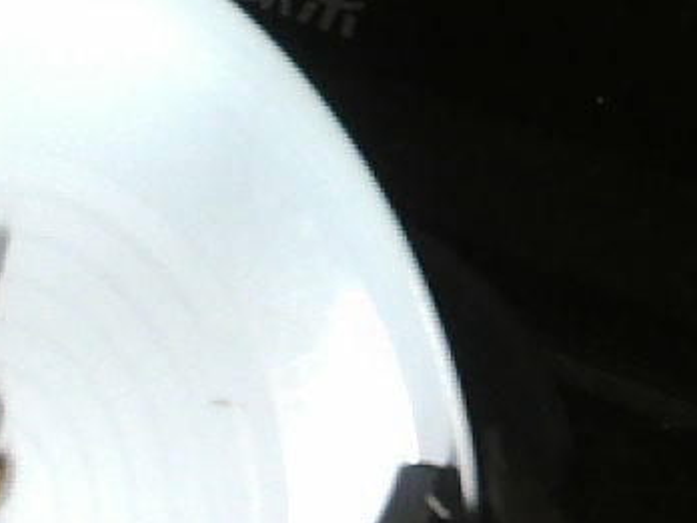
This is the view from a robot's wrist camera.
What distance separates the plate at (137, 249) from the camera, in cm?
The camera is 15.0 cm from the plate at (137, 249).

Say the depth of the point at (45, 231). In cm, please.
I'd say 15.6 cm.

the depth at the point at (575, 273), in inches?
Its depth is about 7.6 in.

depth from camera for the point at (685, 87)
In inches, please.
That's 7.6 in.

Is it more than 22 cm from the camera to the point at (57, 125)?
no

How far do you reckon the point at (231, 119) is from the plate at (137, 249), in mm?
Looks like 27 mm.

